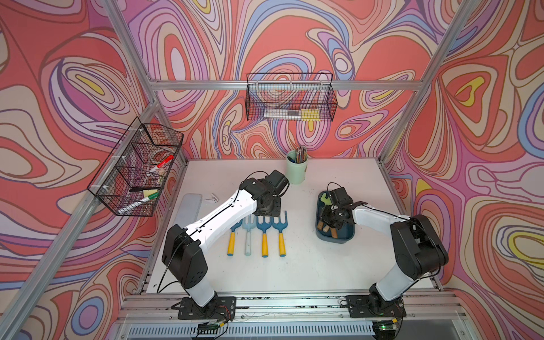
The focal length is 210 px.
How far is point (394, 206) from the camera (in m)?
1.03
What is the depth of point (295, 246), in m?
0.91
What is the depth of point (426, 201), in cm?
91.6
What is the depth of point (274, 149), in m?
1.23
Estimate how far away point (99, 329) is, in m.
0.66
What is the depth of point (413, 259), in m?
0.46
